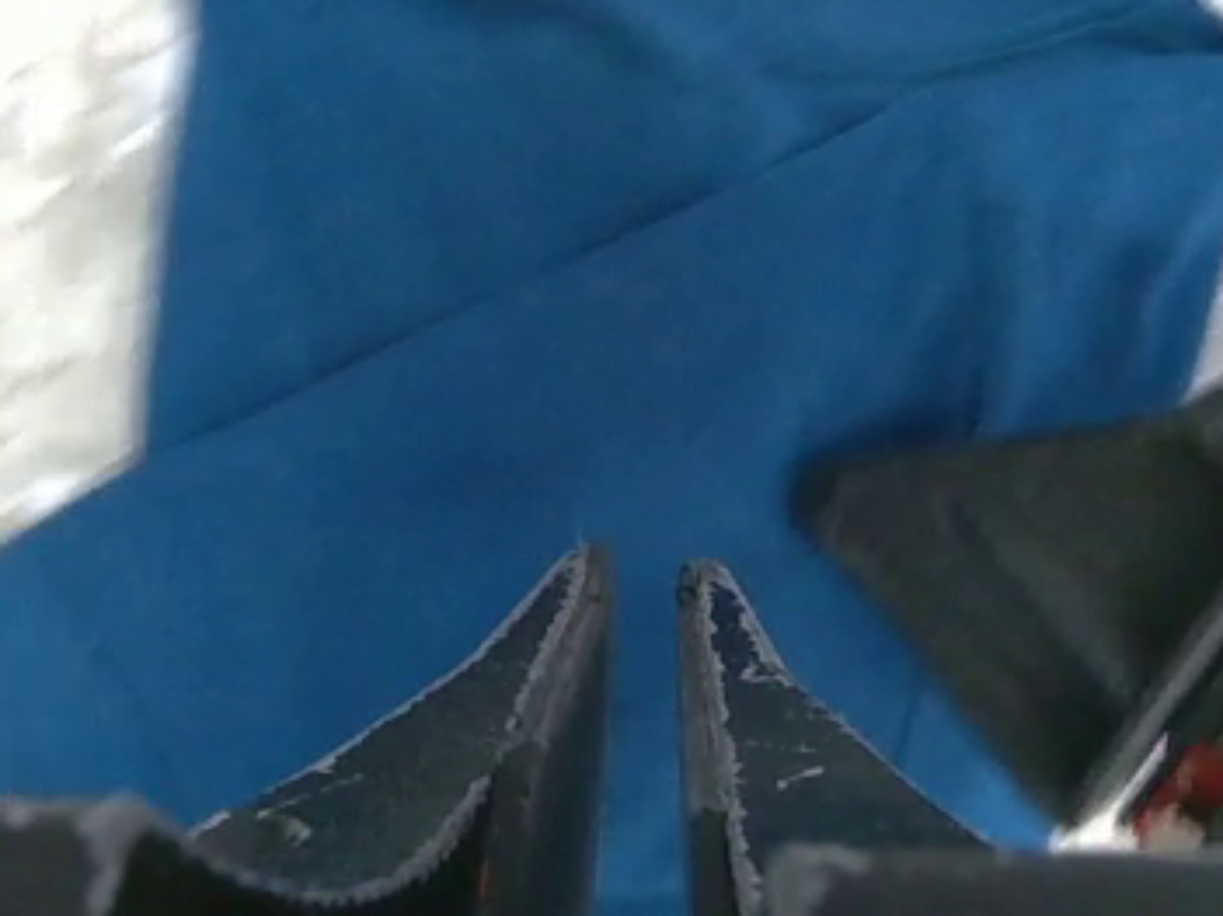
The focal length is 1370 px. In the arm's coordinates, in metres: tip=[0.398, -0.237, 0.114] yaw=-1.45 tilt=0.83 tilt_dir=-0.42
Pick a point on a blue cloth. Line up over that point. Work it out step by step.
Blue cloth: at (601, 207)
Where the gripper would land: (402, 437)
Offset right in the image ≈ 0.036 m
Offset up in the image ≈ 0.037 m
Image right, in the arm's axes = (cos(yaw), sin(yaw)) = (cos(-1.45), sin(-1.45)) = (0.121, -0.993)
Image up, in the arm's axes = (-sin(yaw), cos(yaw)) = (0.993, 0.121)
Move = offset right × image right + offset up × image up = 0.036 × (0.121, -0.993) + 0.037 × (0.993, 0.121) = (0.041, -0.031) m
New position = tip + move = (0.398, -0.237) + (0.041, -0.031) = (0.439, -0.268) m
Distance to move = √(0.041² + (-0.031)²) = 0.051 m
Lined up before moving (within 0.02 m)? 0.051 ≥ 0.02, so no
